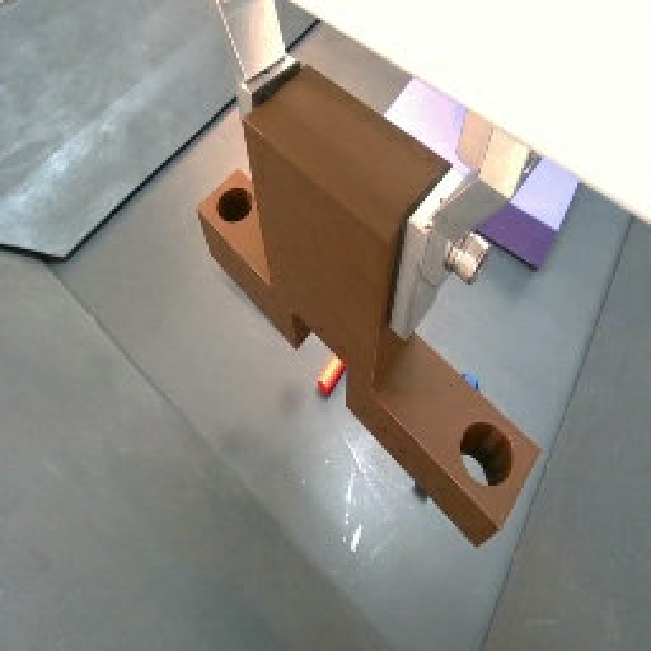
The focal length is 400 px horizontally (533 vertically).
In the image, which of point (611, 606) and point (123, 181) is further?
point (123, 181)

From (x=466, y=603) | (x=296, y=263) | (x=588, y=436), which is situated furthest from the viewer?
(x=588, y=436)

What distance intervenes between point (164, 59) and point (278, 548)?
507 mm

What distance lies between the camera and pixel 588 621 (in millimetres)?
277

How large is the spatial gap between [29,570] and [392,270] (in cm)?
25.0

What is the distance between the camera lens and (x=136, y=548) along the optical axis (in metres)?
0.274

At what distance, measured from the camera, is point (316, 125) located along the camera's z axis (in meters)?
0.127

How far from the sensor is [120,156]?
523 millimetres

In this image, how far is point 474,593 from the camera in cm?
33.5

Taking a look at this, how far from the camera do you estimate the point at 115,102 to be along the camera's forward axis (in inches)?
20.46

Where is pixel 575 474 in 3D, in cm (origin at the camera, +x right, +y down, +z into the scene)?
(22.7, 9.9, 34.6)

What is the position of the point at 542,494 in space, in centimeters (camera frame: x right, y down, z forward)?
(20.3, 11.5, 35.6)

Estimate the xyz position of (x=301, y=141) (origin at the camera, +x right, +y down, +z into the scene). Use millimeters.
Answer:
(-5, -43, 124)

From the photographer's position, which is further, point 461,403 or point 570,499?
point 570,499

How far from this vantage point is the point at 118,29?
1.704 feet

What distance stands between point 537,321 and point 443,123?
21.6 centimetres

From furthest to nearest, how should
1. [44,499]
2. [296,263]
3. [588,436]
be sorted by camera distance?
[588,436] > [44,499] > [296,263]

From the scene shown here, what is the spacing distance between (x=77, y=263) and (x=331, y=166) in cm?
48.3

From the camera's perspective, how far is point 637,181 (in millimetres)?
61

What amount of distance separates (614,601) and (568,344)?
0.212 m

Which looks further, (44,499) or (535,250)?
(535,250)

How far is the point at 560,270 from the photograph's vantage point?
0.468 meters

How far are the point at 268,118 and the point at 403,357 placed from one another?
92 mm
